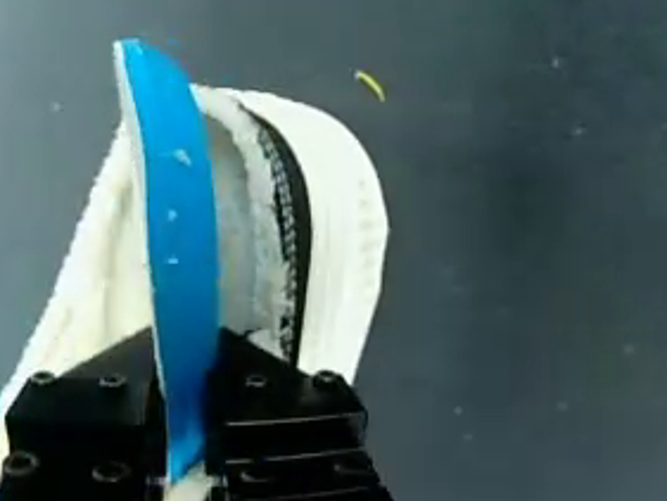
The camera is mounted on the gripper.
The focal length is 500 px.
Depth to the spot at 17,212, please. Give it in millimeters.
252mm
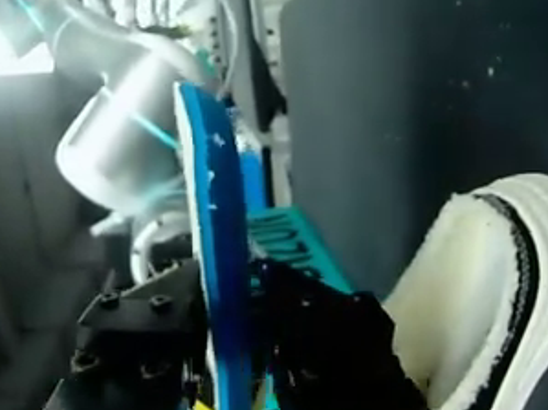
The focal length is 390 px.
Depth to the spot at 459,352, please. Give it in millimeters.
147mm
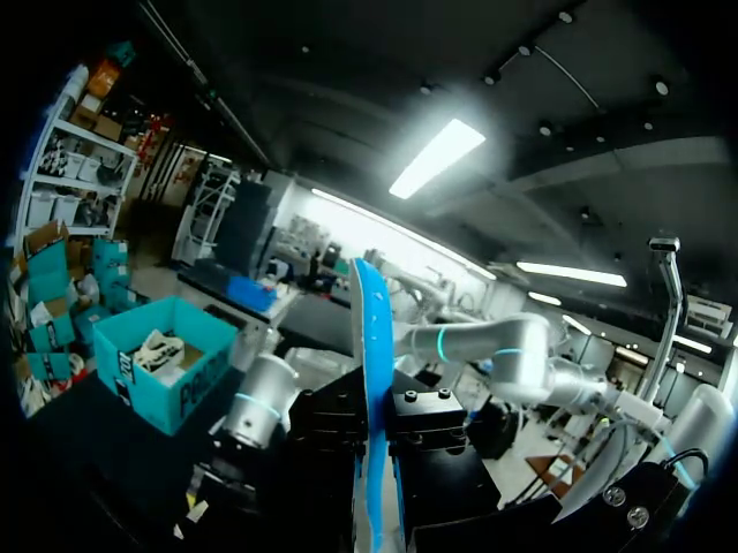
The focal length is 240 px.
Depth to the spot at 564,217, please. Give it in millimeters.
2580mm
